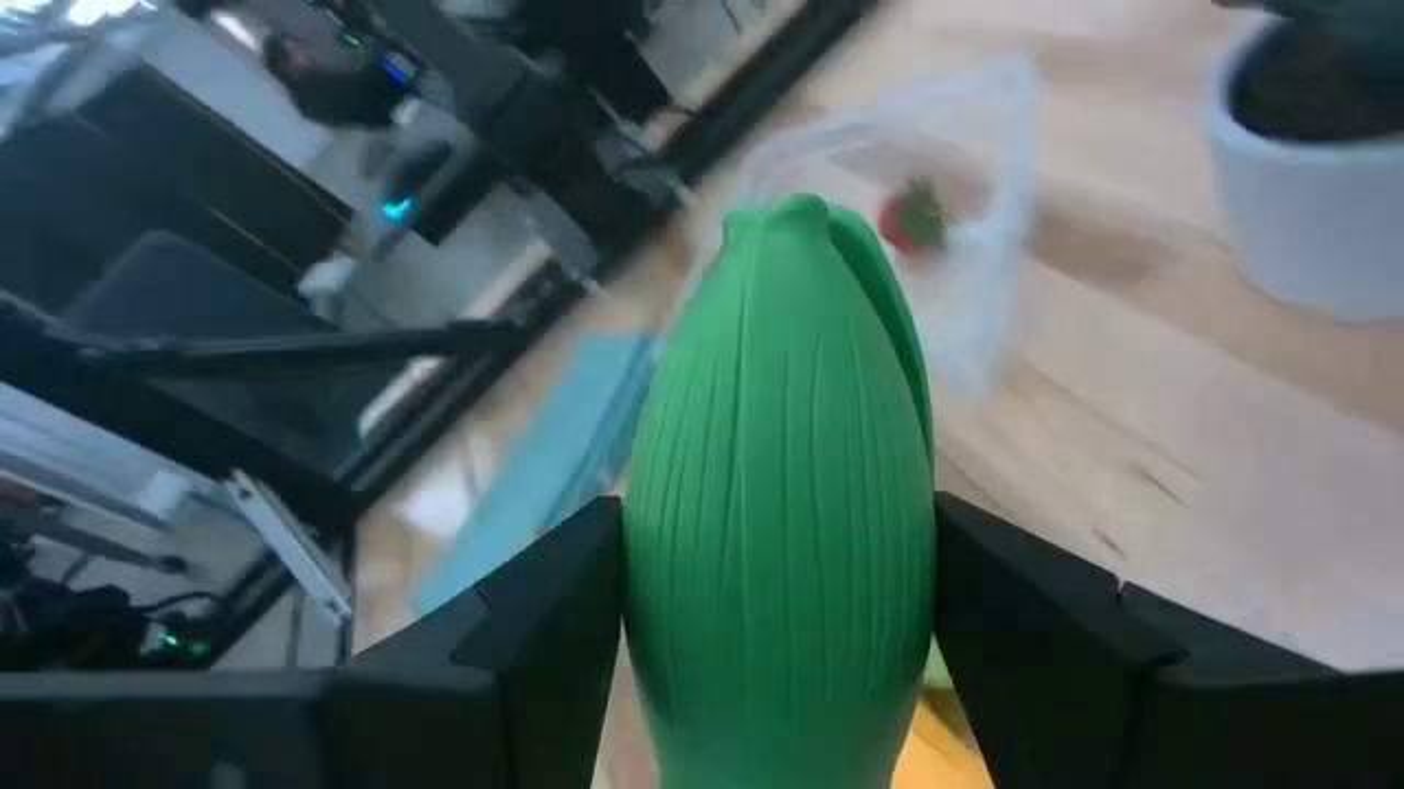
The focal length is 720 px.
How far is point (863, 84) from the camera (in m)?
0.527
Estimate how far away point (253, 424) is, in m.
0.585
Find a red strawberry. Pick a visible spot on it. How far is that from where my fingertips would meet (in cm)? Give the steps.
Where the fingertips would meet: at (775, 520), depth: about 10.9 cm
Red strawberry: at (913, 218), depth: about 36.7 cm
Forward = object depth - fingertip depth = 36.7 - 10.9 = 25.8 cm
Right of the fingertips: about 9.6 cm
Down from the fingertips: about -11.1 cm
Distance = sqrt(forward^2 + right^2 + down^2) = sqrt(25.8^2 + 9.6^2 + (-11.1)^2) = 29.7 cm
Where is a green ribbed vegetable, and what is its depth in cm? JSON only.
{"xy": [777, 502], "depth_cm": 8.3}
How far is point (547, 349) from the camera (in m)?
0.600
